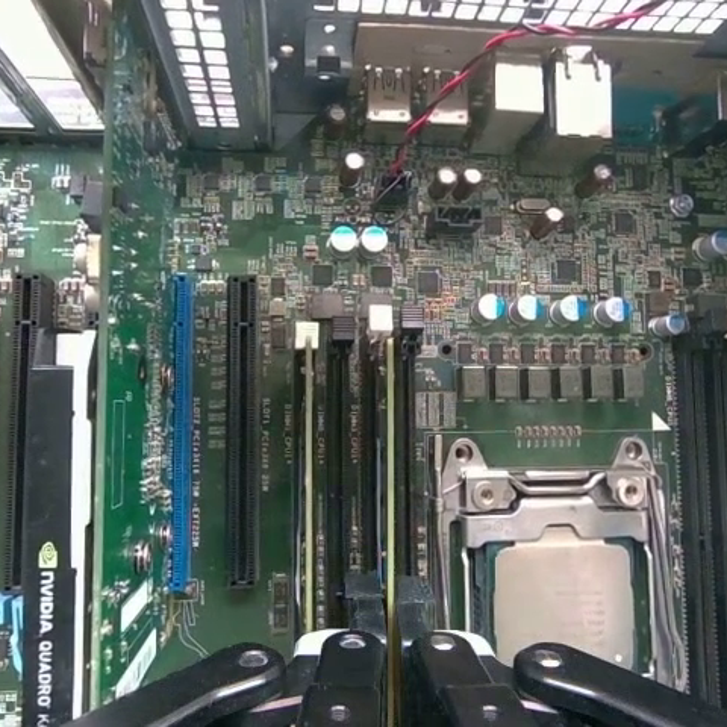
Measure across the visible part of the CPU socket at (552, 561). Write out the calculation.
True size ≈ 7.4 cm
Endpoints: (439, 561), (670, 561)
Size in the image = 670 − 439 = 231 px
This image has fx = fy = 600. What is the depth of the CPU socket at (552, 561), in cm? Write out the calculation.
Distance = focal length × true size / size in the image = 600 × 7.4 / 231 = 19.2 cm
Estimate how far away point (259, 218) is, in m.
0.187
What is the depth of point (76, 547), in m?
0.109
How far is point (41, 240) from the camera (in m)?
0.180
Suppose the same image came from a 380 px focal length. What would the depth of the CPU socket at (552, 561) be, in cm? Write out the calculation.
Distance = focal length × true size / size in the image = 380 × 7.4 / 231 = 12.2 cm
